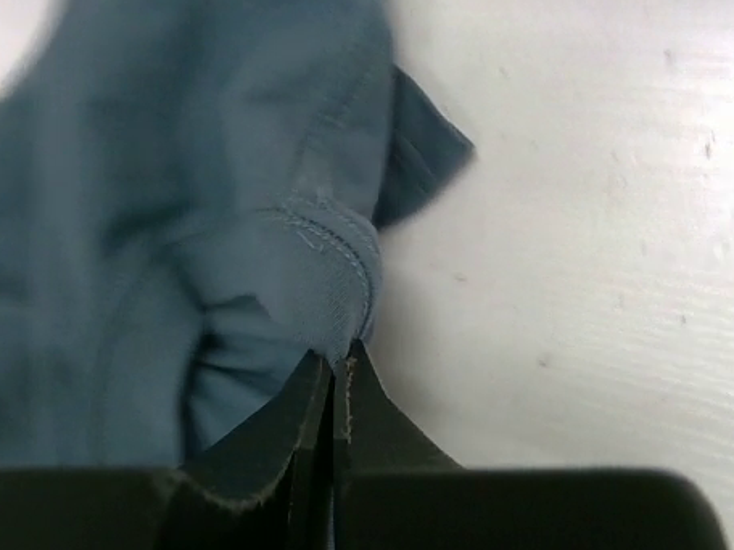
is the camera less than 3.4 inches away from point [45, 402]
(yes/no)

No

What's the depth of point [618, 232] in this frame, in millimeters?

Approx. 180 millimeters

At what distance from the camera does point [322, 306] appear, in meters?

Approx. 0.150 meters

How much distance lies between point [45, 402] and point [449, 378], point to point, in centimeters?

Approx. 13.0 centimeters

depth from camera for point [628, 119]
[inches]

Approx. 7.1 inches

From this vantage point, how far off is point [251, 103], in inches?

Approx. 7.0 inches

